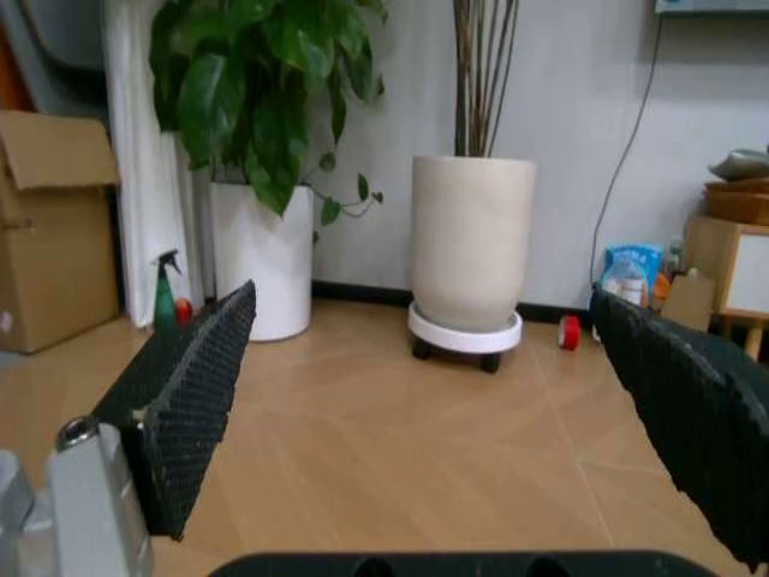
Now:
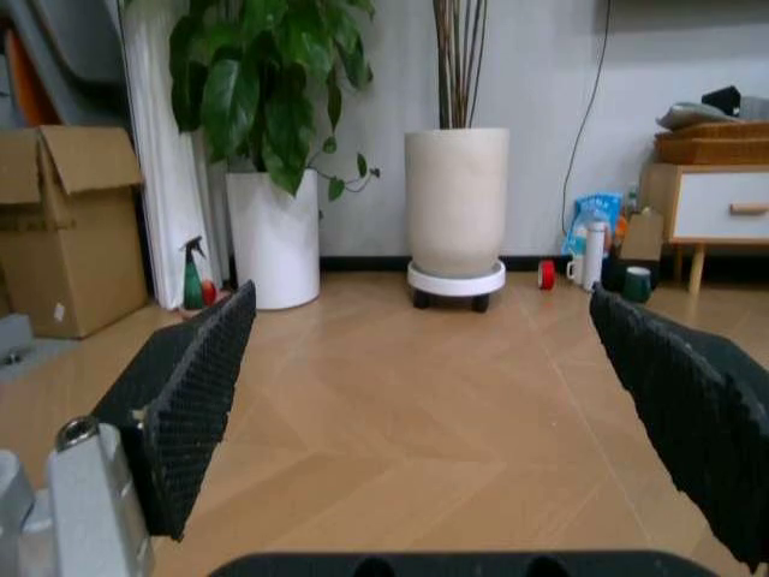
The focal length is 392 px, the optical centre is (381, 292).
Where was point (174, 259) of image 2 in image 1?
[147, 272]
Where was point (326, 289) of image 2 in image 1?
[317, 320]
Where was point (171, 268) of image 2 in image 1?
[142, 282]
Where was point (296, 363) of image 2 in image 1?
[263, 419]
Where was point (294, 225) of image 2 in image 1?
[282, 248]
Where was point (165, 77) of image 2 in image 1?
[146, 68]
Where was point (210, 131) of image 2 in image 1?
[186, 133]
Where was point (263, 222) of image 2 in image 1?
[247, 242]
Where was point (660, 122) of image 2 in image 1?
[713, 169]
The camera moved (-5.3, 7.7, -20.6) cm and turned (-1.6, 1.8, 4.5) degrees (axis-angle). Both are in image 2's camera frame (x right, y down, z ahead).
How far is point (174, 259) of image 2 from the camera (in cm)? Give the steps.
In image 1: (147, 272)
Lens distortion: small
With the camera's turn undone = (147, 272) rotated by (1.6, -1.8, -4.5) degrees = (128, 280)
Shift in x = 128 - 174 = -46 px
Pixels from centre = 128 - 381 = -253 px
Depth = (focal length · move right - pixels from centre · move ahead) / shift = (392 · (-5.3) - (-253) · (-20.6)) / (-46) = (-2077.6 - 5211.8) / (-46) = -7289.4 / (-46) = 158.5 cm
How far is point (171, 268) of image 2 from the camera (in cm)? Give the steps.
In image 1: (142, 282)
Lens distortion: small
With the camera's turn undone = (142, 282) rotated by (1.6, -1.8, -4.5) degrees = (124, 290)
Shift in x = 124 - 171 = -47 px
Pixels from centre = 124 - 381 = -257 px
Depth = (focal length · move right - pixels from centre · move ahead) / shift = (392 · (-5.3) - (-257) · (-20.6)) / (-47) = (-2077.6 - 5294.2) / (-47) = -7371.8 / (-47) = 156.8 cm
